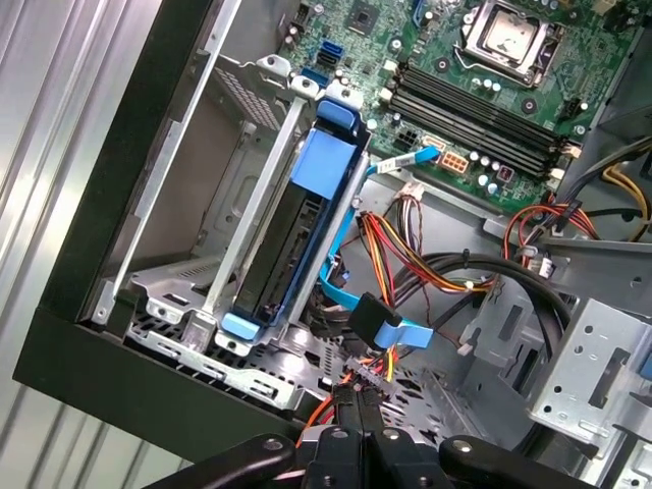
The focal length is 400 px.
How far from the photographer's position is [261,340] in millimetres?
192

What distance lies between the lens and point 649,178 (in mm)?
328

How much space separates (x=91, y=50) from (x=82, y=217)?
0.25 meters

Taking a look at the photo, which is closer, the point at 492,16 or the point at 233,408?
the point at 233,408

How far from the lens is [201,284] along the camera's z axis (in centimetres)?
23.7

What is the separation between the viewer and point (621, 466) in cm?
18.5

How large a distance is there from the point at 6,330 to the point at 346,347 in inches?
12.23

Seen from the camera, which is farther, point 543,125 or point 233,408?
point 543,125

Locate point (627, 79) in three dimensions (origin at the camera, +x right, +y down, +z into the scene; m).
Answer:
(0.241, -0.136, 0.319)

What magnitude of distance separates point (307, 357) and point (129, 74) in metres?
0.28

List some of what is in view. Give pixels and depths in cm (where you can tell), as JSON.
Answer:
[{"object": "disk", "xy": [304, 239], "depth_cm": 19.2}, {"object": "cables", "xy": [408, 256]}]

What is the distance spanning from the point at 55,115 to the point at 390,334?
363mm

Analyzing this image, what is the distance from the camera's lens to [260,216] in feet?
0.64

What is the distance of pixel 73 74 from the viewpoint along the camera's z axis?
13.51 inches

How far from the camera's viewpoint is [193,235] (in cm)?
31.9

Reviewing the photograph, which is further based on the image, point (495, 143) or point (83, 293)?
point (495, 143)

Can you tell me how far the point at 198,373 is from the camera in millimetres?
181

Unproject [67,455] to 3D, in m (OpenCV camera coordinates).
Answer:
(-0.235, 0.188, 0.363)
